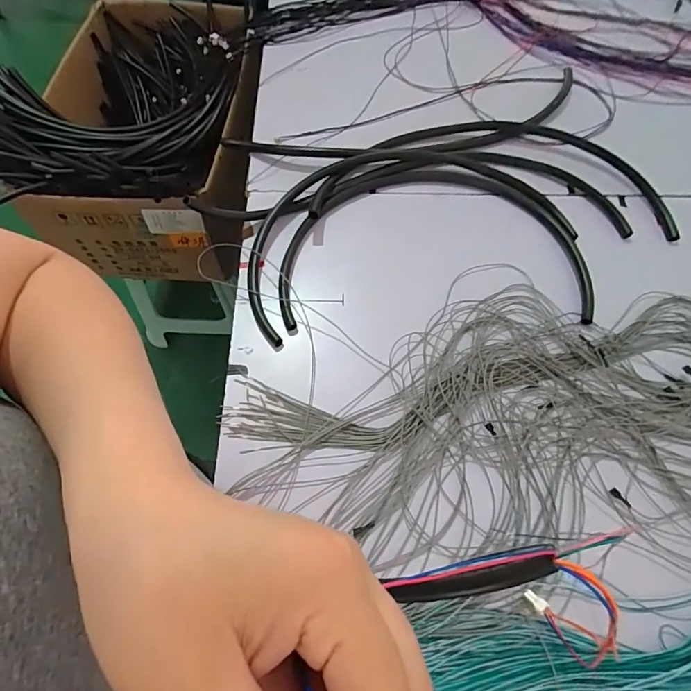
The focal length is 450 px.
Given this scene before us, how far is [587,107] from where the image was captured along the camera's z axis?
0.70 meters

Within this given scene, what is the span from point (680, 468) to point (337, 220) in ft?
1.65

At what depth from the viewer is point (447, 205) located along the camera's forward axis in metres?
0.64

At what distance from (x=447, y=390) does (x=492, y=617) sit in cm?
22.8

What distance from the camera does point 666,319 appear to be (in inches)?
21.84

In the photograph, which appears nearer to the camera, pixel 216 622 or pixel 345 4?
pixel 216 622

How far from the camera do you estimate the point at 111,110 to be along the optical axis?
102.8cm

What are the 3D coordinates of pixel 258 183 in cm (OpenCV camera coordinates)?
(-12.8, -23.8, 66.2)

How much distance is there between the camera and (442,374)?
53.0 cm

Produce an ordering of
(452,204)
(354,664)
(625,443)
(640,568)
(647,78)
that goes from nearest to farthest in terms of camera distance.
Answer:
(354,664) → (640,568) → (625,443) → (452,204) → (647,78)

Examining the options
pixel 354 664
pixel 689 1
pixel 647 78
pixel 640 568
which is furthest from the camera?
pixel 689 1

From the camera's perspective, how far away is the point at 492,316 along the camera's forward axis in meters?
0.57

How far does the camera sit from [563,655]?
0.41 metres

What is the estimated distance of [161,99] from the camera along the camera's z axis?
1010 millimetres

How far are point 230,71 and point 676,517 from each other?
972 mm

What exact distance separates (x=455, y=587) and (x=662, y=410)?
1.223 feet

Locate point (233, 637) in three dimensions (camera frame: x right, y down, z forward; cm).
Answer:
(-2.8, 7.4, 11.4)

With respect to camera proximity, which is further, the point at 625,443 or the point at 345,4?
the point at 345,4

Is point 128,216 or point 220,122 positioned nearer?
point 128,216

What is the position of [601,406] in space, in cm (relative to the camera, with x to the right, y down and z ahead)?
(29.0, 7.0, 51.3)

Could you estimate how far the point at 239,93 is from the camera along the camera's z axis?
33.65 inches

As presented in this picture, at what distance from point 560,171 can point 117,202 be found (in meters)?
0.69

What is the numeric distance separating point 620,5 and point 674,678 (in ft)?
3.28
